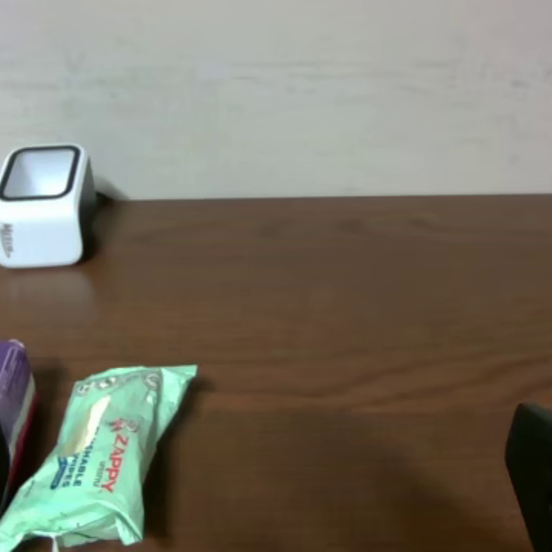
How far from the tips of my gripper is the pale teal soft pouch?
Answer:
165 millimetres
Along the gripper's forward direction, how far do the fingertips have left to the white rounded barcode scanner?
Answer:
369 millimetres
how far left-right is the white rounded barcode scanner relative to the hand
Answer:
193 millimetres left
